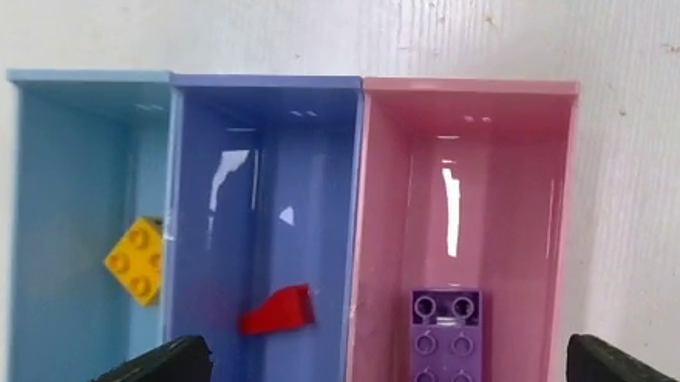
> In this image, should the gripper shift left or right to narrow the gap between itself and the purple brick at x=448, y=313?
right
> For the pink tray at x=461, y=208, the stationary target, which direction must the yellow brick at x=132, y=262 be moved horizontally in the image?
right
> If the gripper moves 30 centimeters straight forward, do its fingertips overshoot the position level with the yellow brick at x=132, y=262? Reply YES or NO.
YES
